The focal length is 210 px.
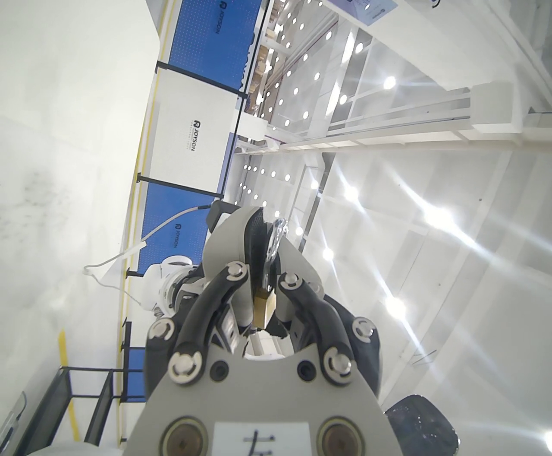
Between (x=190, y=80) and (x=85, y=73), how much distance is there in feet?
10.49

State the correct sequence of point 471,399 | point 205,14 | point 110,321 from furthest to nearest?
1. point 471,399
2. point 110,321
3. point 205,14

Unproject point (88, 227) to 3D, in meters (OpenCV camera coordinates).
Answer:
(-0.319, -0.002, 0.351)

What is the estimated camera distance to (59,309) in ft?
0.99

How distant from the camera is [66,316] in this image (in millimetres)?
330

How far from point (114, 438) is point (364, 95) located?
1049.1 centimetres

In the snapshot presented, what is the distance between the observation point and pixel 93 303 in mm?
2207

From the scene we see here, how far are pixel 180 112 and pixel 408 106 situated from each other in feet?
16.07

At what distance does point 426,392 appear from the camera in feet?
12.94

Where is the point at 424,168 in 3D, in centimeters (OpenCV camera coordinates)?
(345.7, -131.8, 441.0)

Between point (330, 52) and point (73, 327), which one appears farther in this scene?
point (330, 52)

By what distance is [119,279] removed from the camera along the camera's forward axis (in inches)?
119.85

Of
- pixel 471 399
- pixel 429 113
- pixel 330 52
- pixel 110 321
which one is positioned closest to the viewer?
pixel 110 321

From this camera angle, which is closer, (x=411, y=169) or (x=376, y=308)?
(x=411, y=169)

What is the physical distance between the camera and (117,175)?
0.43 meters

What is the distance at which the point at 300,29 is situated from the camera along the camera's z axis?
6.48m

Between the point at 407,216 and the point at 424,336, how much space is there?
2.59 metres

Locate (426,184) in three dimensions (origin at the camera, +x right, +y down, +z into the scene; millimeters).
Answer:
(3461, -953, 4361)

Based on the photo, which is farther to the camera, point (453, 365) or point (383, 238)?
point (383, 238)

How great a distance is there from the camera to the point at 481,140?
11.522 feet

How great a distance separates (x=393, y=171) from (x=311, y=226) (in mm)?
3292

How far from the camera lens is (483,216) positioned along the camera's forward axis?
11.511ft

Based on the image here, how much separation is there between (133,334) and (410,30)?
6.93 m
